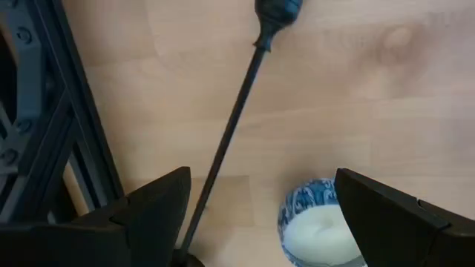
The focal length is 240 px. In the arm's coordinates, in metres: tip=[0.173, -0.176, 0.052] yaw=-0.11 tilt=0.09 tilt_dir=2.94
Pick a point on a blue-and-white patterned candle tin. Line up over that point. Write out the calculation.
Blue-and-white patterned candle tin: pixel (315, 193)
Going straight down, the gripper lands at: (262, 133)
Gap right in the image: about 0.035 m
Gap up in the image: about -0.030 m
Image right, in the arm's axes = (cos(yaw), sin(yaw)) = (cos(-0.11), sin(-0.11)) = (0.994, -0.110)
Image up, in the arm's axes = (-sin(yaw), cos(yaw)) = (0.110, 0.994)
Move = gap right * image right + gap up * image up = 0.035 * (0.994, -0.110) + (-0.030) * (0.110, 0.994) = (0.031, -0.034) m
New position = tip + move = (0.173, -0.176) + (0.031, -0.034) = (0.204, -0.210) m
Distance to move = sqrt(0.031^2 + (-0.034)^2) = 0.046 m
Lined up before moving (within 0.02 m)? 0.046 >= 0.02, so no
